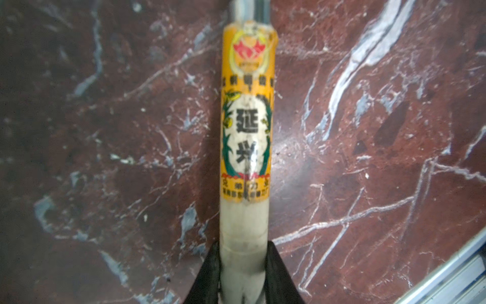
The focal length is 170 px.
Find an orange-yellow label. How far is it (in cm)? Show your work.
Position in the image: (238, 143)
Endpoints: (221, 110), (272, 113)
Apparent size = √((272 - 221)² + (113 - 110)²) = 51 px
Actual size ≈ 2.1 cm
Depth = focal length · actual size / apparent size = 170 · 2.1 / 51 = 7.0 cm
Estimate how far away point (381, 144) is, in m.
0.104
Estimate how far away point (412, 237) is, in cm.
12.8
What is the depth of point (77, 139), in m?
0.074
